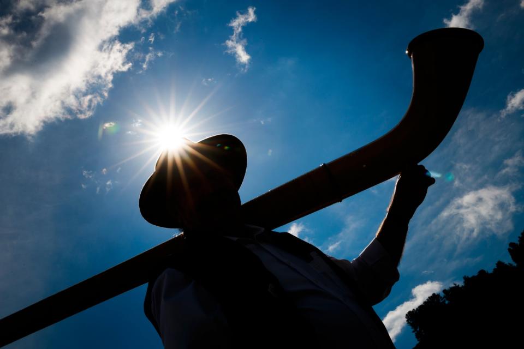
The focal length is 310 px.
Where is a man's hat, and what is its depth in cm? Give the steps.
Location: (188, 171)
Opposite edges: (140, 209), (239, 139)
Size in pixels = sqrt((239 - 140)^2 + (209 - 139)^2) = 121 px
True size: about 35.6 cm
Depth = focal length * true size / size in pixels = 310 * 35.6 / 121 = 91.2 cm
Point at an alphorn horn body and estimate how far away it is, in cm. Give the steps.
Location: (396, 145)
Opposite edges: (266, 227), (482, 47)
Size in pixels = sqrt((482 - 266)^2 + (227 - 47)^2) = 281 px
True size: about 63.2 cm
Depth = focal length * true size / size in pixels = 310 * 63.2 / 281 = 69.7 cm
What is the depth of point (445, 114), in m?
0.69
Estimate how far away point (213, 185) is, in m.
0.83
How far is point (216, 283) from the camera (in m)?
0.56
